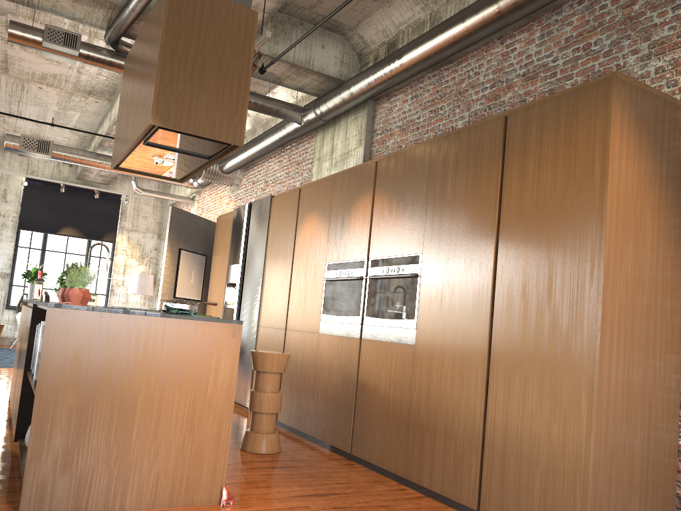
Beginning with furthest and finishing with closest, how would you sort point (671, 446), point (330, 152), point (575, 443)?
1. point (330, 152)
2. point (671, 446)
3. point (575, 443)

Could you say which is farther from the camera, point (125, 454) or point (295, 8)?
point (295, 8)

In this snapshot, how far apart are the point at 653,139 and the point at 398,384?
109 inches

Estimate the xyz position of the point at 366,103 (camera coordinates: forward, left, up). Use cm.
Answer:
(795, -35, 230)

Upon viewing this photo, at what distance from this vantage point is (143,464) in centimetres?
379

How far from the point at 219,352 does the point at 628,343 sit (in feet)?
8.71

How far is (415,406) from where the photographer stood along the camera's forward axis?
4.95 metres

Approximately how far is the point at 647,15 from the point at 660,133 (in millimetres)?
1275

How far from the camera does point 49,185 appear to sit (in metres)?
16.0

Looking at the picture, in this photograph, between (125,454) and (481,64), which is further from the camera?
(481,64)

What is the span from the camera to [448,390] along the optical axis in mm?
4621

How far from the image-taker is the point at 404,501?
4.53 meters

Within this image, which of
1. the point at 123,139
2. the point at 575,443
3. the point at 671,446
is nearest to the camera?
the point at 575,443

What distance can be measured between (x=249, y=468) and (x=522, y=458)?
2.35 meters

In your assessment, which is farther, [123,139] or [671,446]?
[123,139]

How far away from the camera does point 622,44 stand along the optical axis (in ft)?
15.5

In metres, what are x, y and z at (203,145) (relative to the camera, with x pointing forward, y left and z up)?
(4.38, 1.02, 0.96)

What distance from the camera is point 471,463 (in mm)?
4305

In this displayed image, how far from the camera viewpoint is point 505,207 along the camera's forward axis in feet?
14.2

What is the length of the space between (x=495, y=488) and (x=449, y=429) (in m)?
0.60

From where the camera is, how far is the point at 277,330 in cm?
756

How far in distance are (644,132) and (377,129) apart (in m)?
4.39

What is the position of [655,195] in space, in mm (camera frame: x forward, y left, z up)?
(3850, -2057, 513)
